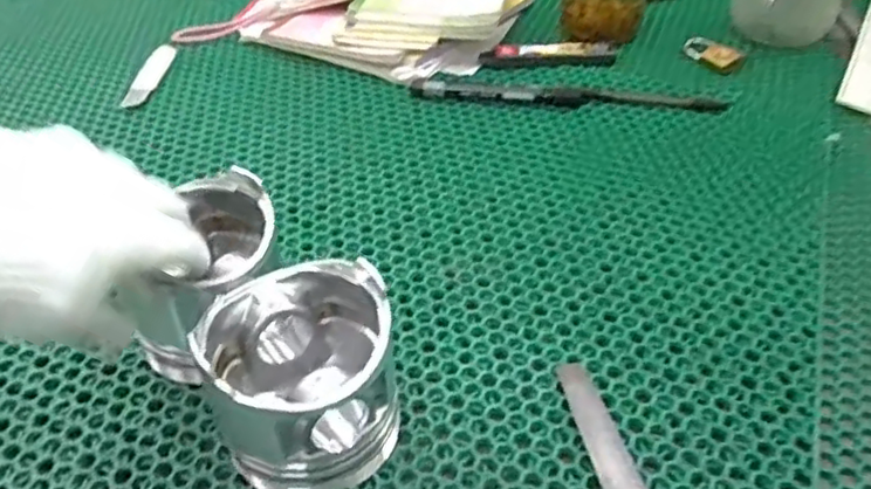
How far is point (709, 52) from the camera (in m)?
0.680
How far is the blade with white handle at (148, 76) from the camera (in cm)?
67.7
